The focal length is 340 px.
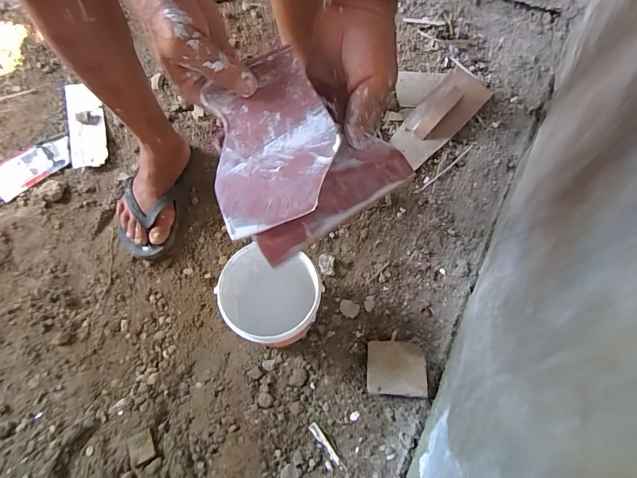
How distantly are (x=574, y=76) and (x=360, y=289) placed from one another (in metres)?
0.633

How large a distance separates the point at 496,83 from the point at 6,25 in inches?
49.75

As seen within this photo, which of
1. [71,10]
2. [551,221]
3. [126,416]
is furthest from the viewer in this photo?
[126,416]

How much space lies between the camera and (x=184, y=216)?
0.699 m

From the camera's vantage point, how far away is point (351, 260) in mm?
702

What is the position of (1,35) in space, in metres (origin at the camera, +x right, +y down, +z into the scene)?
(-0.801, -0.515, 0.834)

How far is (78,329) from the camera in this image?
2.021 feet

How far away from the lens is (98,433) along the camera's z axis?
567 mm

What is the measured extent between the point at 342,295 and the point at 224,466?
351 mm

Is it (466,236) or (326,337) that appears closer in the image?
(326,337)

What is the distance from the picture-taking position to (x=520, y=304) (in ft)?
1.527

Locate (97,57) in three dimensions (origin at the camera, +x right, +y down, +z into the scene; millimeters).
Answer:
(-304, -249, 456)

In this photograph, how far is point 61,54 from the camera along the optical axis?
1.436 ft

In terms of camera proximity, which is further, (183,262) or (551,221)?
(183,262)

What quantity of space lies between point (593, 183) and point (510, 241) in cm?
17.6

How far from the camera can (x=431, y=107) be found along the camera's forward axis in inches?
31.09

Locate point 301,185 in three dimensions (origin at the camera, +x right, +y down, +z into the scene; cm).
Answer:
(-1.5, -4.6, 29.2)

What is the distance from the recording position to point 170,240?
26.41 inches

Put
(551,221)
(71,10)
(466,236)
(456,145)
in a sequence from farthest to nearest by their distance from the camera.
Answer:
(456,145)
(466,236)
(551,221)
(71,10)

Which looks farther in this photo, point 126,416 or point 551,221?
point 126,416

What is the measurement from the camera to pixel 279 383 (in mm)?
606

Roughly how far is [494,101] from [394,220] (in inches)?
16.70

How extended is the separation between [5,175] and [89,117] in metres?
0.213
